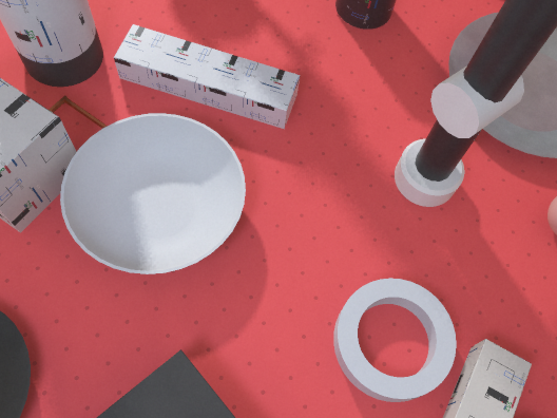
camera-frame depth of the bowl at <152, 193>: 60 cm
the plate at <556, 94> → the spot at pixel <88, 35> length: 56 cm
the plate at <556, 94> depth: 69 cm
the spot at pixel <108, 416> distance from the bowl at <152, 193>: 23 cm
